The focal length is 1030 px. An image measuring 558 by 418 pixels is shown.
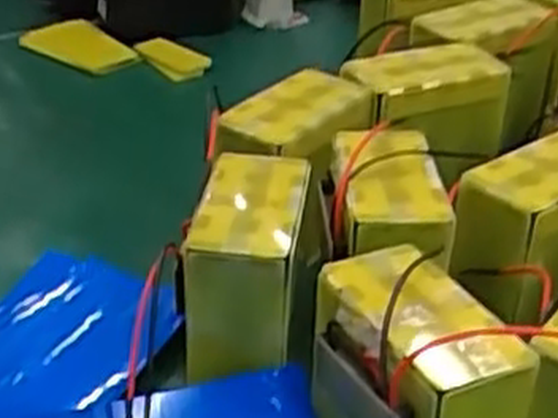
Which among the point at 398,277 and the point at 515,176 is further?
the point at 515,176

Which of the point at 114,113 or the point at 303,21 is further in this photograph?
the point at 303,21

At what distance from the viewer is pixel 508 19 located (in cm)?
109.3

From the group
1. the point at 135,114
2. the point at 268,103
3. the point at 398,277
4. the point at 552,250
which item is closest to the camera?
the point at 398,277

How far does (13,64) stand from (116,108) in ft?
0.539

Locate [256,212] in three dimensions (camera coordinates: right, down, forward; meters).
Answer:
(-0.016, 0.003, 0.724)

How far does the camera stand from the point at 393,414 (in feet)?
1.953

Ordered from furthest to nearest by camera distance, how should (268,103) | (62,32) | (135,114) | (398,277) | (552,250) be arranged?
1. (62,32)
2. (135,114)
3. (268,103)
4. (552,250)
5. (398,277)

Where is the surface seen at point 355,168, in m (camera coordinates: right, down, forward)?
(0.058, -0.030, 0.789)

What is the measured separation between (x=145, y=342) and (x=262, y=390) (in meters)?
0.118

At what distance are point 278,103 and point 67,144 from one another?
1.400 ft

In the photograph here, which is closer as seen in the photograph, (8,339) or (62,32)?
(8,339)

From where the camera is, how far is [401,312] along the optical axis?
24.84 inches

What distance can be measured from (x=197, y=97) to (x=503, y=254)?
1.803 feet

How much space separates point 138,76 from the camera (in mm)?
1239

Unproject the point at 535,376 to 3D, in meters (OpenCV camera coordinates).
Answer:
(0.148, 0.097, 0.597)

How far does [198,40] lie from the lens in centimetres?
134.0

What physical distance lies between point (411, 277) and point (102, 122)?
25.91 inches

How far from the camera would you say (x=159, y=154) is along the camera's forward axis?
1184mm

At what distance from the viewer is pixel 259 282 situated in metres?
0.686

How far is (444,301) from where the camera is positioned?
65.8cm

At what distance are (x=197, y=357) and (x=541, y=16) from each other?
0.562 metres

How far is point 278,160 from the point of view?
79.0cm
